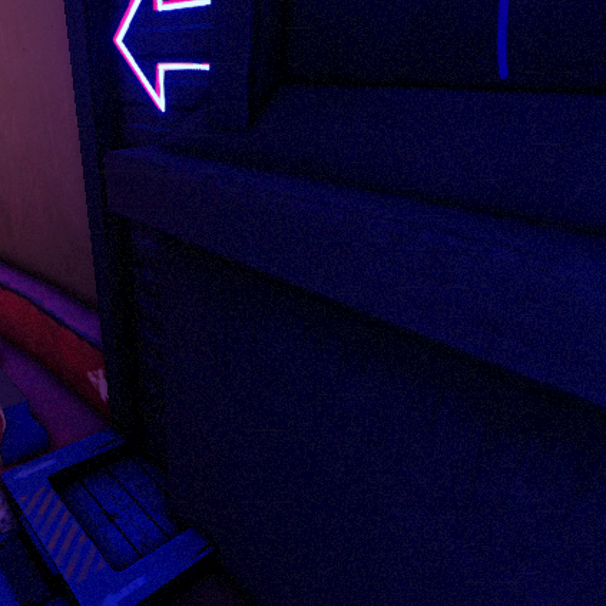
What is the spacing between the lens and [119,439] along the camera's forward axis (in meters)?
5.80

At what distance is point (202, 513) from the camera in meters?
4.46

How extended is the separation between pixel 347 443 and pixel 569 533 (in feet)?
4.03

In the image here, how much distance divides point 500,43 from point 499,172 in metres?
0.65

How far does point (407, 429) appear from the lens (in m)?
2.56

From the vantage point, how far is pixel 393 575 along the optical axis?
2.86 metres

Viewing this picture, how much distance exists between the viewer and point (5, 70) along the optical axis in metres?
6.94

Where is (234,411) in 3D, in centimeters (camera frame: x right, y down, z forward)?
(-58, 91, 366)

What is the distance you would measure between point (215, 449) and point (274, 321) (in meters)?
1.61

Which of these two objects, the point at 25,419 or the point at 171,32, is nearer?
the point at 171,32

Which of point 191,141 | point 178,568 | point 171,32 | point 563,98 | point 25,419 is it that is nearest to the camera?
point 563,98

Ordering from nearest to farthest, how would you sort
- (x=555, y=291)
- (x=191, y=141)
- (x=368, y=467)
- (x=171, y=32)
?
1. (x=555, y=291)
2. (x=368, y=467)
3. (x=191, y=141)
4. (x=171, y=32)

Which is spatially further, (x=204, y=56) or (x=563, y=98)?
(x=204, y=56)

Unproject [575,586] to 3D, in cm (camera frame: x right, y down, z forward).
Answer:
(126, 133, 212)

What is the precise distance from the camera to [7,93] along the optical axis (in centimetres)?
706

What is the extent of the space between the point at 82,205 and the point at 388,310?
5870 millimetres

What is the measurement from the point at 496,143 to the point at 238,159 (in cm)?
151

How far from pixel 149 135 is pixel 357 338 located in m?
2.87

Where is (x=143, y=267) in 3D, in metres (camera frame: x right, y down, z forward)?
(-1.71, -0.36, 4.82)

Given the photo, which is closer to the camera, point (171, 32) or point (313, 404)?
point (313, 404)

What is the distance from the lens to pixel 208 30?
3466 millimetres

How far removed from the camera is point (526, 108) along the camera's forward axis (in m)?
2.24

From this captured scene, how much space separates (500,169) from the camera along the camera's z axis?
215 cm
